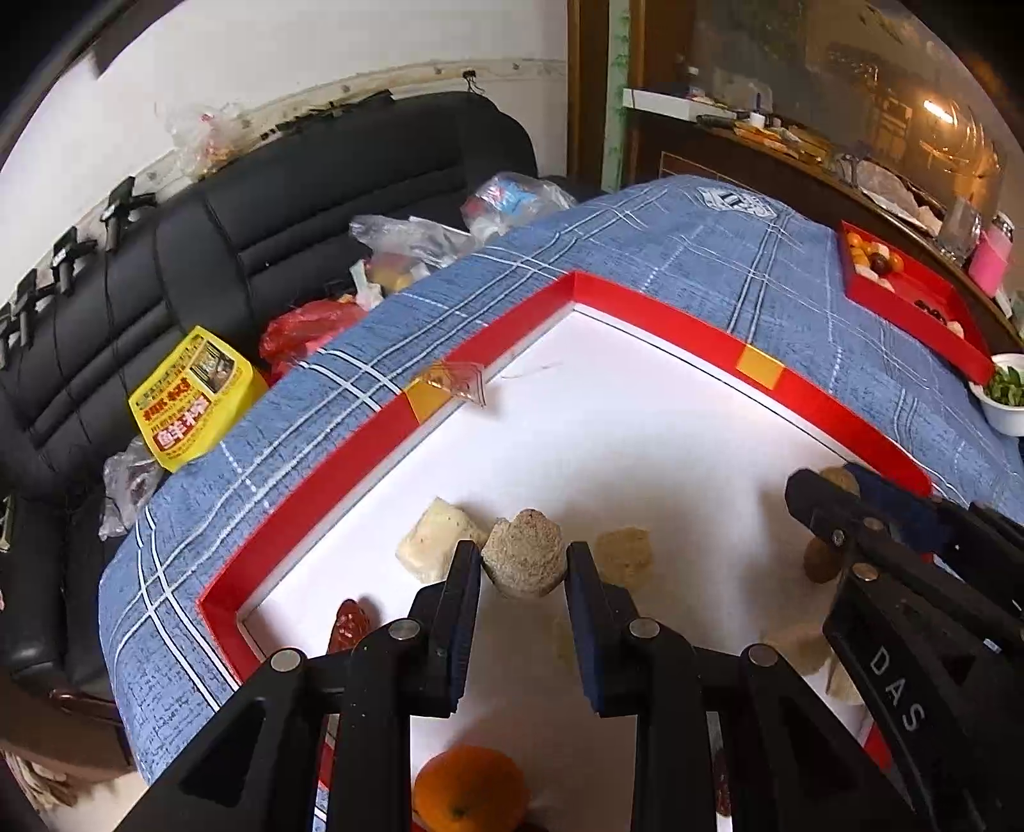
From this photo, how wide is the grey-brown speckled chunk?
Roughly 24 millimetres
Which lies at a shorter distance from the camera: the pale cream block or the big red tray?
The pale cream block
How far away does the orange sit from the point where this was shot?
Roughly 75 millimetres
